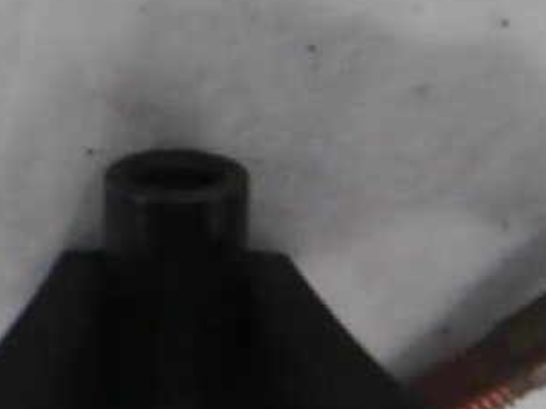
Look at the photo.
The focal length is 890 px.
Question: the point at (447, 92) further than 59 mm from cam
Answer: yes

Question: Report the depth value at the point at (121, 269). Answer in mm. No need to be exact.
Answer: 102

Question: So how far away from us is the point at (384, 51) in this picture? Answer in mm. No need to be exact.
Answer: 105

Question: Give the depth of the point at (127, 334) relative to the camera. Answer in mm. No need to be exact.
Answer: 105

Question: Report the depth value at the point at (17, 222). Answer in mm. No need to be exact.
Answer: 104

Question: how far away is the point at (121, 269) from the point at (384, 51)
Answer in mm. No need to be exact.
Answer: 40

Question: Can you tell how far the point at (283, 316) is from the camera? Answer in mm. No need to be exact.
Answer: 100

